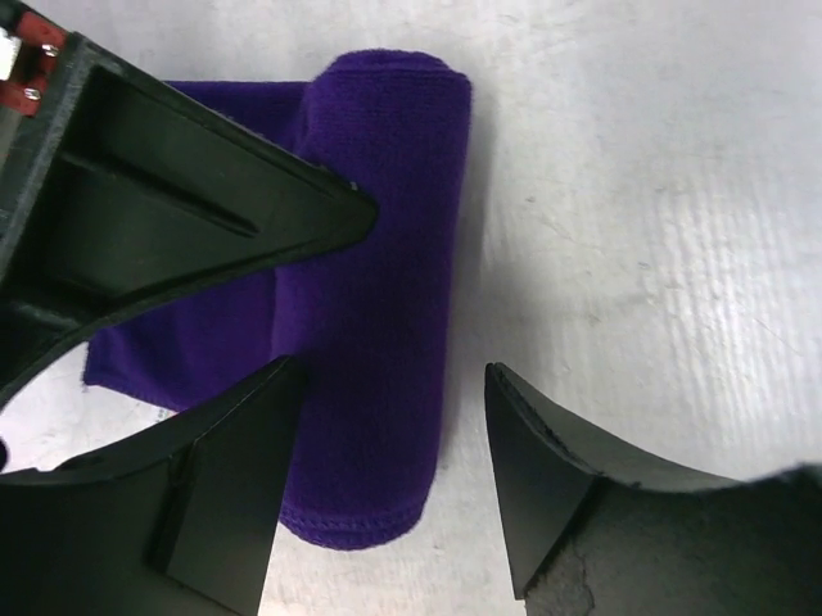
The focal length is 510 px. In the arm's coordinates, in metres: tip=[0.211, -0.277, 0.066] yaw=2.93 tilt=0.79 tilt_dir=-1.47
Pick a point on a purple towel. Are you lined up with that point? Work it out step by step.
Purple towel: at (361, 311)
Going straight down, the gripper lands at: (399, 366)
Offset right in the picture ≈ -0.011 m
Offset up in the picture ≈ 0.017 m
Picture right, in the arm's axes = (cos(yaw), sin(yaw)) = (cos(2.93), sin(2.93)) = (-0.978, 0.210)
Picture up, in the arm's axes = (-sin(yaw), cos(yaw)) = (-0.210, -0.978)
Move = offset right × picture right + offset up × picture up = -0.011 × (-0.978, 0.210) + 0.017 × (-0.210, -0.978) = (0.007, -0.019) m
Goal = tip + move = (0.211, -0.277) + (0.007, -0.019) = (0.218, -0.296) m
Length of the move = √(0.007² + (-0.019)²) = 0.02025 m
Lined up (within 0.02 m)? 0.02025 ≥ 0.02, so no
